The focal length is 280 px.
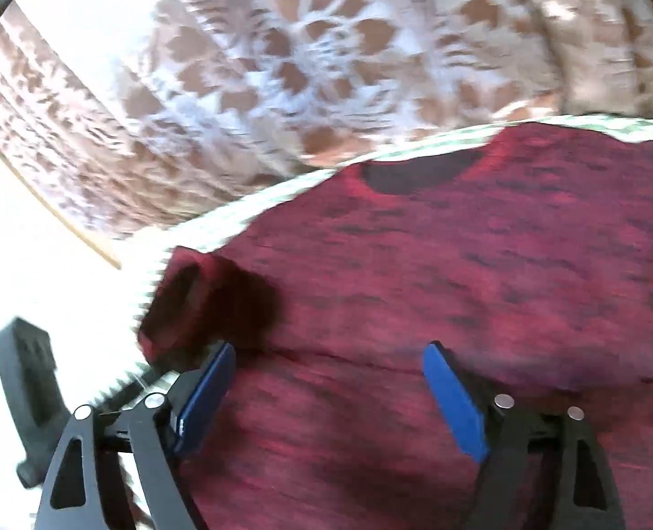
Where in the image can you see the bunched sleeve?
(199, 305)

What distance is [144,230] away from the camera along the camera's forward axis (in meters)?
0.776

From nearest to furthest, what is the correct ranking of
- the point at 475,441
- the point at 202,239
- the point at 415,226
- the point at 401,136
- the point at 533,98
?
1. the point at 475,441
2. the point at 415,226
3. the point at 533,98
4. the point at 401,136
5. the point at 202,239

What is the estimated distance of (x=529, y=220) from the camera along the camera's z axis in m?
0.135

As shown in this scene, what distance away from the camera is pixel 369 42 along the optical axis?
0.750ft

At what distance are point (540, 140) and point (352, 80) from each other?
0.754 ft

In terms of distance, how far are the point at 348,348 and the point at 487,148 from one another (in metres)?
0.201

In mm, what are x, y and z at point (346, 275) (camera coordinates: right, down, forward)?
(13, 7, 185)

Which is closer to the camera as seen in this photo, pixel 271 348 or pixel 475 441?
pixel 475 441

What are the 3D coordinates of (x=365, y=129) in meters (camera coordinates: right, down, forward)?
(0.055, -0.193, 0.361)

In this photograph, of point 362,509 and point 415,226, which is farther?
point 415,226

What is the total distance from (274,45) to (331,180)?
197 mm

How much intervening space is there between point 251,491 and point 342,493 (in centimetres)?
6.2

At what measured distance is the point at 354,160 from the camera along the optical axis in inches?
14.09

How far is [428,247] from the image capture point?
162 millimetres

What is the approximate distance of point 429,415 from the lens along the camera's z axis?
12.2 cm

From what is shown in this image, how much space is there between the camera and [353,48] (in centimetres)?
24.1

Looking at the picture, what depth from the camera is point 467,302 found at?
13.4 cm
